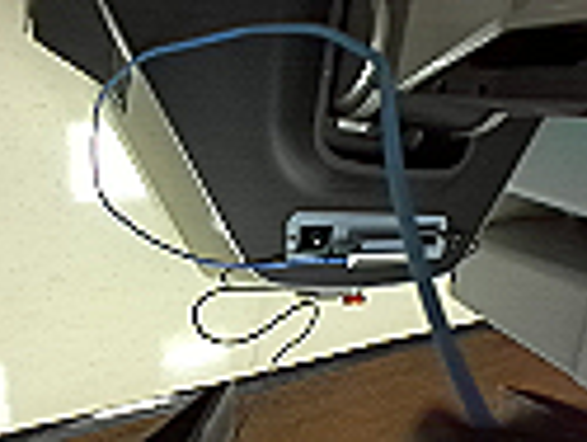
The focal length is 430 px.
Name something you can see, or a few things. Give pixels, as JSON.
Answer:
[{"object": "blue cable", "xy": [392, 138]}]

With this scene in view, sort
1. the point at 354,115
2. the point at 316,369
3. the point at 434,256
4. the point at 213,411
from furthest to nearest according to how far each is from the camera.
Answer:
the point at 316,369
the point at 434,256
the point at 354,115
the point at 213,411

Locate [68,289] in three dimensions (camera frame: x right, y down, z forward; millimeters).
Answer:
(-359, 109, 680)

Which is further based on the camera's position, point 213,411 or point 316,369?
point 316,369

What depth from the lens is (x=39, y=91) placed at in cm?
59.4

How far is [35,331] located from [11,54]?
413mm

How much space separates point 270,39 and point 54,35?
194 mm

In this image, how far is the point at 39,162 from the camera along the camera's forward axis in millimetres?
620

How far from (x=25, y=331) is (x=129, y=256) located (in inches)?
7.54

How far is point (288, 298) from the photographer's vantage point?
882mm

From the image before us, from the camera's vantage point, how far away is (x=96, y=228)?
0.675m

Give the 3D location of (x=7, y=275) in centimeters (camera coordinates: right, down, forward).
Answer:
(-43.0, 8.1, 64.1)

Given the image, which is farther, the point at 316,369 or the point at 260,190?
the point at 316,369

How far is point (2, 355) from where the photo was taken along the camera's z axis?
665mm

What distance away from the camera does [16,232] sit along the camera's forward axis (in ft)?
2.075

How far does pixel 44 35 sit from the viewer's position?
0.386 metres

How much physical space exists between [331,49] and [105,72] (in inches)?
8.61

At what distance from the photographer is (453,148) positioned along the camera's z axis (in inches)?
19.42
